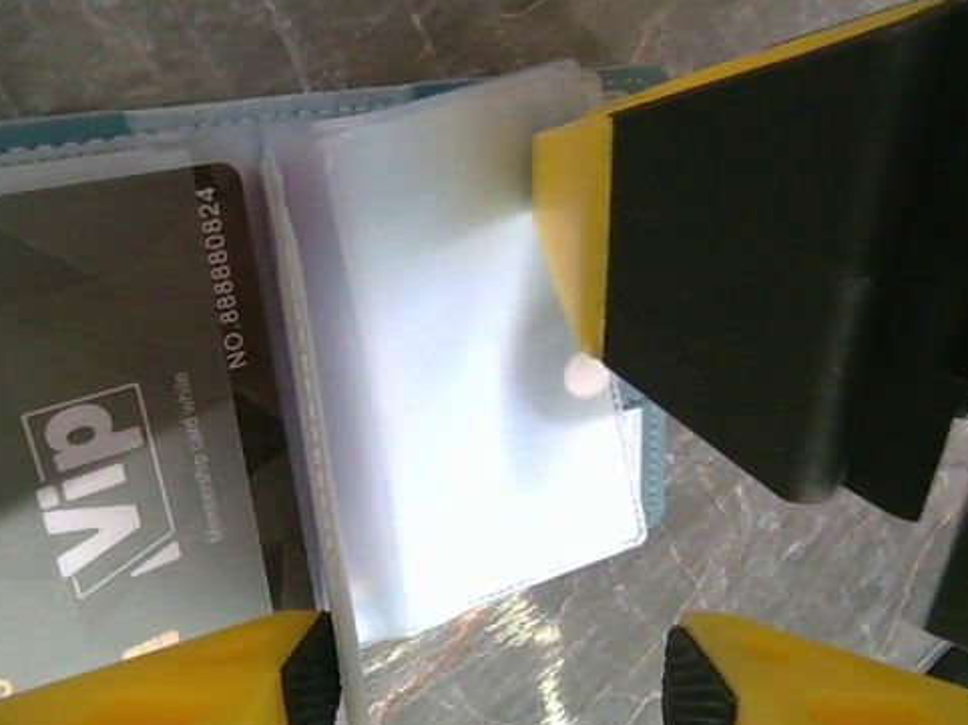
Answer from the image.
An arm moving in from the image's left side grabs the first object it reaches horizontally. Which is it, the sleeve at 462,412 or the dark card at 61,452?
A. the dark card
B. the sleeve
A
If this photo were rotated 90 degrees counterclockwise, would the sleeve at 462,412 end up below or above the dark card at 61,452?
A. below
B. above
B
